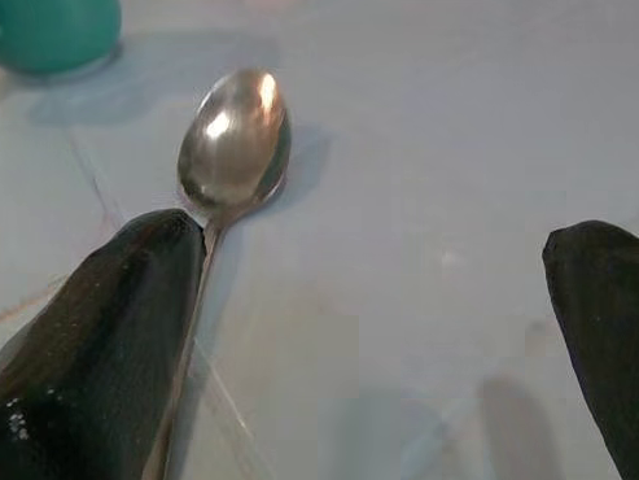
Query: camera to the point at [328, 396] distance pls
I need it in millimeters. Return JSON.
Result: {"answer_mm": 132}
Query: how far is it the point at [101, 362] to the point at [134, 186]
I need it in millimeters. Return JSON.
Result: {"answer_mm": 146}
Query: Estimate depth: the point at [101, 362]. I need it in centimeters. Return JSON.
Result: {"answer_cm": 6.2}
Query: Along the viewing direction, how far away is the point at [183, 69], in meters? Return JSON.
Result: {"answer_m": 0.275}
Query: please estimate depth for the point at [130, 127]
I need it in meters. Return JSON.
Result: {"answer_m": 0.230}
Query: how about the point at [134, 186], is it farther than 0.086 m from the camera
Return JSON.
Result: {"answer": true}
